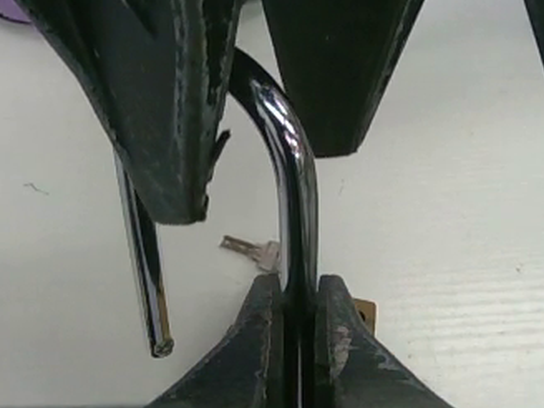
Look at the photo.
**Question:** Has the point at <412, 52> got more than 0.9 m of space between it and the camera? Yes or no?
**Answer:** No.

